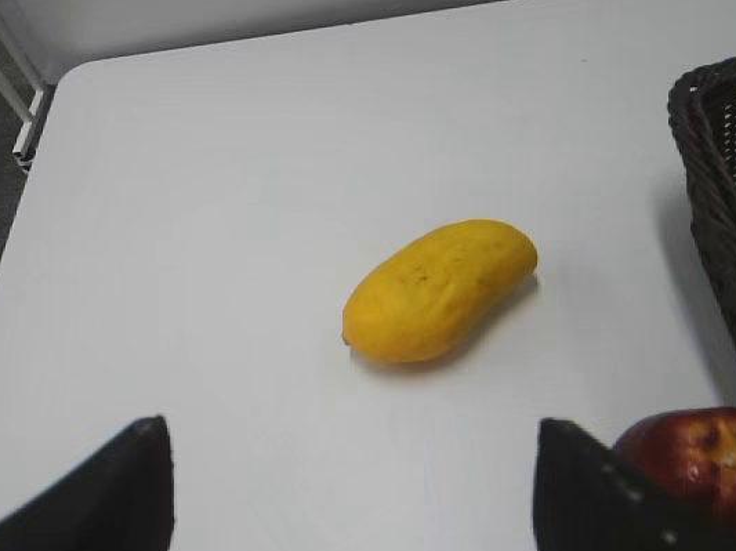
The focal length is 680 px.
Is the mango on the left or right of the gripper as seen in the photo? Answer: Right.
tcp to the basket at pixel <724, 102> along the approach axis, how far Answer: Approx. 10.9 in.
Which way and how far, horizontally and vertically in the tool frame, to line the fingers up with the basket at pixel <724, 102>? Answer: Right 8.0 in and up 1.4 in.
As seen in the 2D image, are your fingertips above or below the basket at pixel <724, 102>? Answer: Below.
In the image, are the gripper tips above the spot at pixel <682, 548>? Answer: Yes.
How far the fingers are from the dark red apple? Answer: Approx. 8.5 in.
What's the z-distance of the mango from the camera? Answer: Approx. 14.4 in.
